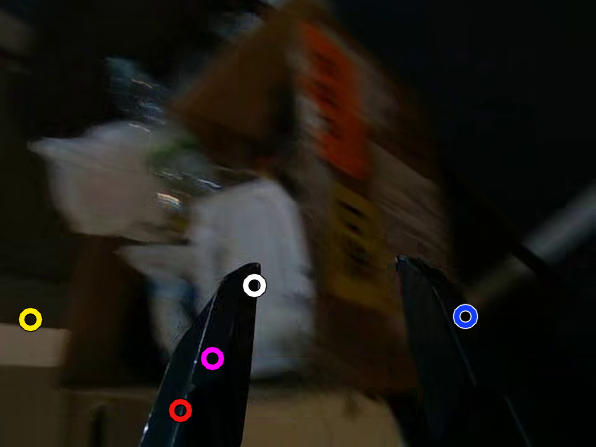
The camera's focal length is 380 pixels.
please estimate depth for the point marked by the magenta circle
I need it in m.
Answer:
0.070 m
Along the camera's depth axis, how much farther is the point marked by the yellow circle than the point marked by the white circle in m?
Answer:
0.769 m
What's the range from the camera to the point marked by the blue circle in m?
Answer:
0.080 m
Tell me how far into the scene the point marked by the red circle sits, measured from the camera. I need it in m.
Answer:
0.062 m
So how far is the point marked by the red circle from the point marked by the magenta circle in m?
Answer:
0.010 m
